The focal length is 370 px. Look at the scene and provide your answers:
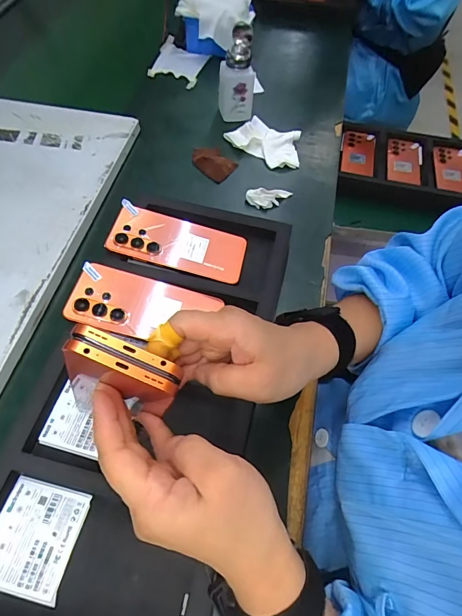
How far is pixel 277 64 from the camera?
81.3 centimetres

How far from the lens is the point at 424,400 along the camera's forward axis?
0.238 m

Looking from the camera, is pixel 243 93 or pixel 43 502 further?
pixel 243 93

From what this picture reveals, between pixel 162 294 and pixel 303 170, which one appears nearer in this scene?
pixel 162 294

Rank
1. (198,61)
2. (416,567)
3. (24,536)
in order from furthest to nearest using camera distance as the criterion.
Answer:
(198,61) > (24,536) > (416,567)

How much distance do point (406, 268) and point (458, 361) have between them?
0.134 metres

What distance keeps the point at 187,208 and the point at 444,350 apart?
369mm

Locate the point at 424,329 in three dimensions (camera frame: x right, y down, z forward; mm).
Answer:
(152, 17, 293)

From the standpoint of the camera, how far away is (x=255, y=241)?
19.99 inches

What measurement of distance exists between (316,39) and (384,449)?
87.3cm

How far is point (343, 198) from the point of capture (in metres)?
0.897

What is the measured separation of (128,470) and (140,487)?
1.2 cm

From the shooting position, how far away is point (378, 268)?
357 mm

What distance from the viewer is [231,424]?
379mm

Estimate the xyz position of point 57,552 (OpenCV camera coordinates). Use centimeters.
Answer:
(-15.0, 21.1, 32.2)

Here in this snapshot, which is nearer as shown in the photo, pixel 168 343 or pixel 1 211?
pixel 168 343

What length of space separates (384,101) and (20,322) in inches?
52.44

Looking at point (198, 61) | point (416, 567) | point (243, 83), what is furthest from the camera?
point (198, 61)

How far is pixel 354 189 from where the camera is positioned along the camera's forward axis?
0.894 metres

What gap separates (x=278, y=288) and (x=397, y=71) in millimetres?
1140

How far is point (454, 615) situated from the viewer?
18.0 centimetres

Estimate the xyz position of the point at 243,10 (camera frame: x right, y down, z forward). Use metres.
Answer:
(0.022, -0.525, 0.658)

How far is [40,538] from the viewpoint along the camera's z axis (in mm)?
326
